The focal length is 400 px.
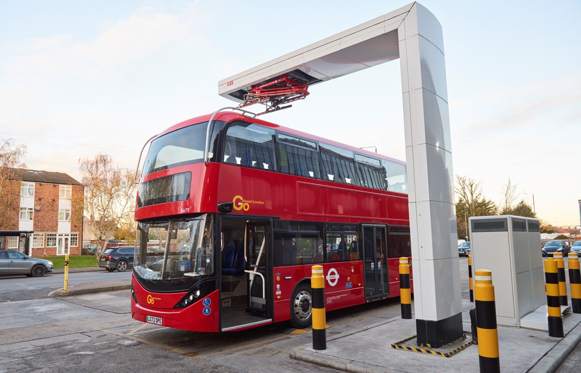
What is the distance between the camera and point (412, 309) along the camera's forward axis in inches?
425

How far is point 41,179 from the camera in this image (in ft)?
162

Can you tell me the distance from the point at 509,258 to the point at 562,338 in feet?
5.15

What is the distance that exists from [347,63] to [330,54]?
0.52m

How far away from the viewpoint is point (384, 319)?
373 inches

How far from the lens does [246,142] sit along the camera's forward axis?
26.2ft

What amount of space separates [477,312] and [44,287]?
58.5 feet

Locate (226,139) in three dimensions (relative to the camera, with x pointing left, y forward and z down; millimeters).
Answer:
(1192, 7539, -888)

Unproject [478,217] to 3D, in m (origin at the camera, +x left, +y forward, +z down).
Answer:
(-3.76, 8.06, 0.62)

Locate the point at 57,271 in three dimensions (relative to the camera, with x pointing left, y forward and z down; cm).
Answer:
(1504, 2598, 550)

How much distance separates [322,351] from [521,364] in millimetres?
2623

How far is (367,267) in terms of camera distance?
10.7 meters

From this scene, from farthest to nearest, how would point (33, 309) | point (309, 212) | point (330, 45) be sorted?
point (33, 309)
point (309, 212)
point (330, 45)

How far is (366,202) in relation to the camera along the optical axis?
10.9 metres

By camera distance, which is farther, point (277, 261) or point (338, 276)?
point (338, 276)

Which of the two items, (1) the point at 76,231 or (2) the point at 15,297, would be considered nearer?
(2) the point at 15,297

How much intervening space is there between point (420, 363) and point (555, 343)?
2.50 metres

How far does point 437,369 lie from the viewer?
199 inches

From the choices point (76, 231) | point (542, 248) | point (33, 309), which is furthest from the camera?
point (76, 231)

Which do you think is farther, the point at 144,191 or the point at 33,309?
the point at 33,309

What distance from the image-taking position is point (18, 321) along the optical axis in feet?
32.1

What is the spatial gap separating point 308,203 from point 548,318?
488cm

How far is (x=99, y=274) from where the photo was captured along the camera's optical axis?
24812 mm
